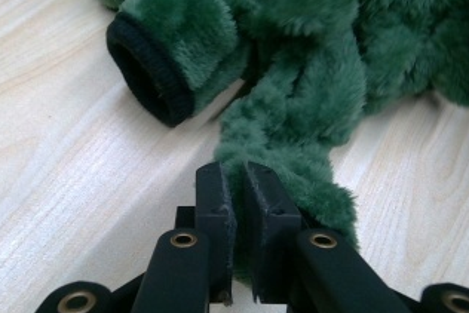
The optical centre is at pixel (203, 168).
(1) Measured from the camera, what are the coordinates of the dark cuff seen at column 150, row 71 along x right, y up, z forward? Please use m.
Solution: (-0.020, 0.036, 0.120)
